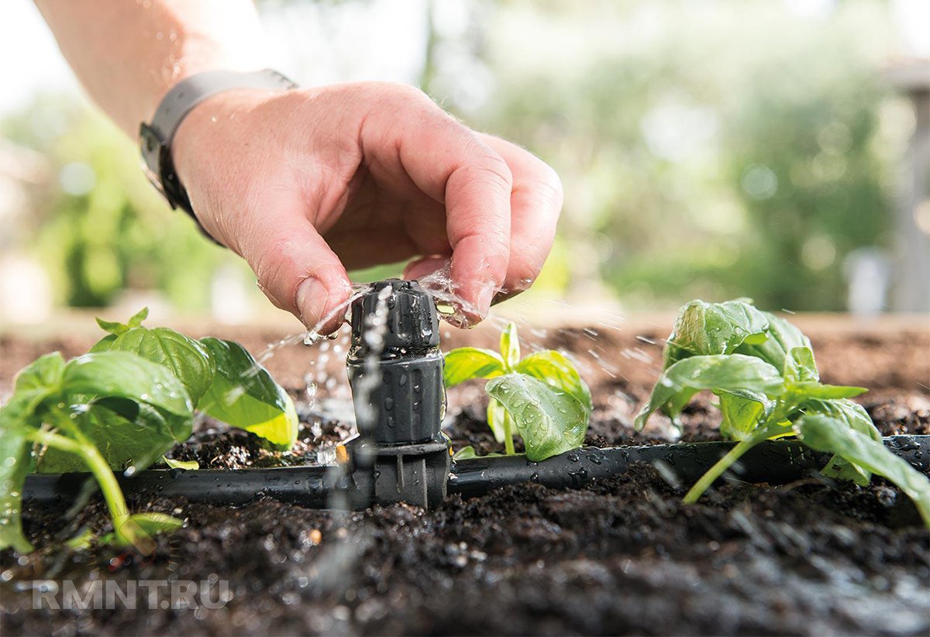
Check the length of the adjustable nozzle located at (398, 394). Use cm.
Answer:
7 centimetres or so.
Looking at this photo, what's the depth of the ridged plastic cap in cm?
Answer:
I'd estimate 36 centimetres.
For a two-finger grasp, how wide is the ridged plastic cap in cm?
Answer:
I'd put it at 3 centimetres.
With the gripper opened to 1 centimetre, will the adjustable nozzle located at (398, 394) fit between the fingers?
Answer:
No.
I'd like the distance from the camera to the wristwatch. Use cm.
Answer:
About 48 centimetres.
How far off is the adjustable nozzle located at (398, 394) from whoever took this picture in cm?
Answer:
Around 36 centimetres.
